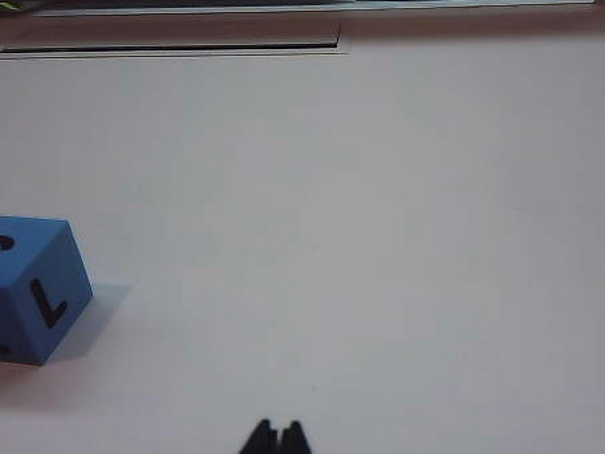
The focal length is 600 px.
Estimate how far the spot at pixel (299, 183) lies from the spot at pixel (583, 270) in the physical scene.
18.7 cm.
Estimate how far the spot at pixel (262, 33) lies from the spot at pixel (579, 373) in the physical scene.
52.9 cm.
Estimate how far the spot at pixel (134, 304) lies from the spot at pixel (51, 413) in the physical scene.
6.9 cm.
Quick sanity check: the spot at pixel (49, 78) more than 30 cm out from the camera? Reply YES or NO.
YES.
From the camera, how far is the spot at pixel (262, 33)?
67.9 cm.
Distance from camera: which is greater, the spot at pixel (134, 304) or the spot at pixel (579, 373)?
The spot at pixel (134, 304).
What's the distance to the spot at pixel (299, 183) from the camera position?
41.2 cm.
